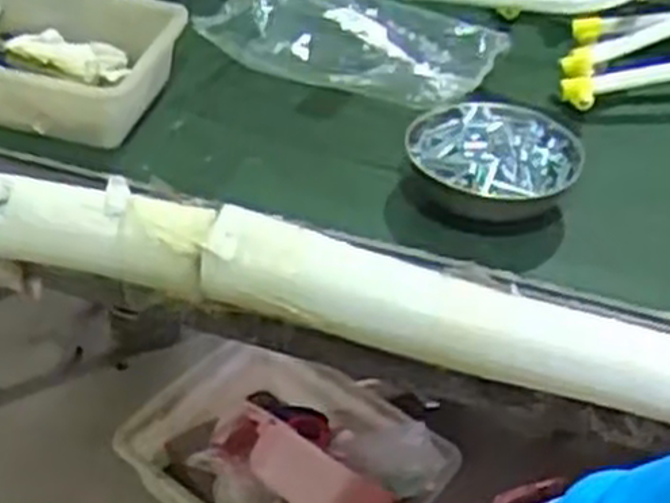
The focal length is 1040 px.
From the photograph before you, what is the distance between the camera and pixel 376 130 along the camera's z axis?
3.213ft

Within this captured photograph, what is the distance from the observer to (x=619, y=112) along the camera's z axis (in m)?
1.04

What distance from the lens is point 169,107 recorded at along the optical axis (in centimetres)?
103.0

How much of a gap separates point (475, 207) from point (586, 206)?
131 mm

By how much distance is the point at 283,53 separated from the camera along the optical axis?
3.452ft

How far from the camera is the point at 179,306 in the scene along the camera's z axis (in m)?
0.92

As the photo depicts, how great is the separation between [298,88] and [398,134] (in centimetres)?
15.1

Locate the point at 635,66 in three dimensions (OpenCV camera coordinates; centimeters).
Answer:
(29.5, -17.9, 105.3)

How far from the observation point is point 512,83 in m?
1.12

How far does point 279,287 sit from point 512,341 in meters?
0.19

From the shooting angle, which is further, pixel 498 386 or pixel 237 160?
pixel 237 160

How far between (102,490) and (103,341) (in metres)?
0.36

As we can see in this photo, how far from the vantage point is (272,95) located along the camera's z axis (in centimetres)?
105.1

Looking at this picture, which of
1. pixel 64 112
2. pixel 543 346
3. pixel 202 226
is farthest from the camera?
pixel 64 112

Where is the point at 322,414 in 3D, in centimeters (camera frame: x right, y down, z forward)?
(-2.2, 29.4, 185.1)

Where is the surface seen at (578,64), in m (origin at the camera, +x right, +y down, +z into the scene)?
(0.241, -0.184, 1.061)

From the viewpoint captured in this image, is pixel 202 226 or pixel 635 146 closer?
pixel 202 226

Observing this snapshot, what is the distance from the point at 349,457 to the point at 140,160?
85.8cm

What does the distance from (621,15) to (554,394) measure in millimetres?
468

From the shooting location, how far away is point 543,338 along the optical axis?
2.563 feet

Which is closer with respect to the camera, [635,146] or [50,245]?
[50,245]

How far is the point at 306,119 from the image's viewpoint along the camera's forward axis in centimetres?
103.4

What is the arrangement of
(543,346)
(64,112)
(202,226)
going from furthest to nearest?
(64,112)
(202,226)
(543,346)
